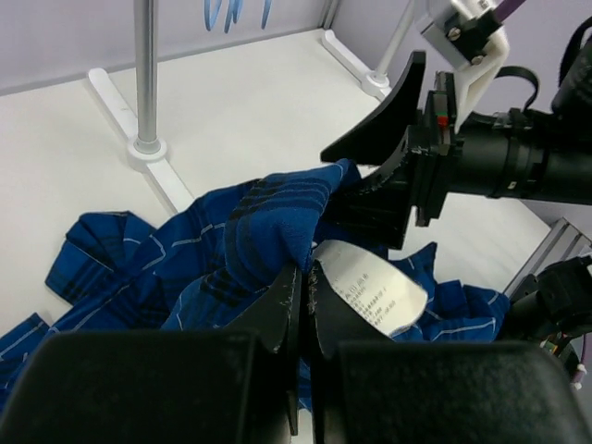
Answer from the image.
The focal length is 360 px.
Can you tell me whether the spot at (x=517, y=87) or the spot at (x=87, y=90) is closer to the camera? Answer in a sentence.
Comparing the spot at (x=517, y=87) and the spot at (x=87, y=90), the smaller distance from the camera belongs to the spot at (x=87, y=90).
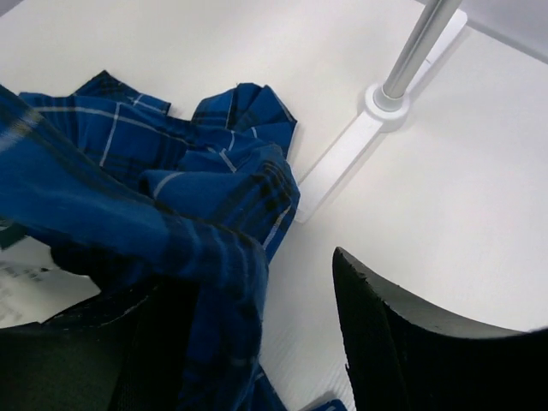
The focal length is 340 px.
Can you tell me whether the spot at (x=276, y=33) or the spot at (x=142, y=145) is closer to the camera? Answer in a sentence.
Comparing the spot at (x=276, y=33) and the spot at (x=142, y=145), the smaller distance from the camera belongs to the spot at (x=142, y=145).
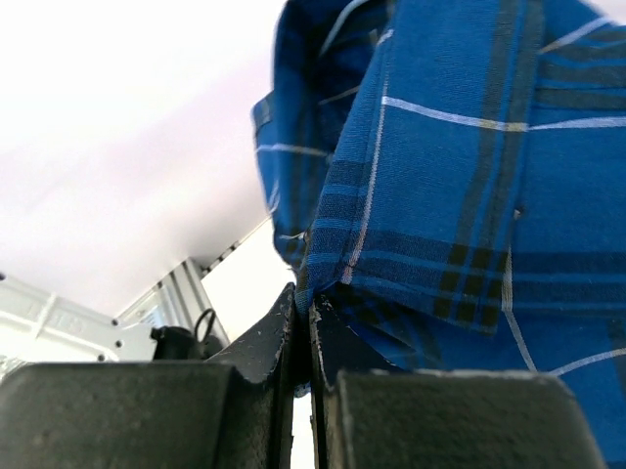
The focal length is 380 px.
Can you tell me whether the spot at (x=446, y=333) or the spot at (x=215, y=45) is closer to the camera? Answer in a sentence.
Comparing the spot at (x=446, y=333) and the spot at (x=215, y=45), the smaller distance from the camera belongs to the spot at (x=446, y=333).
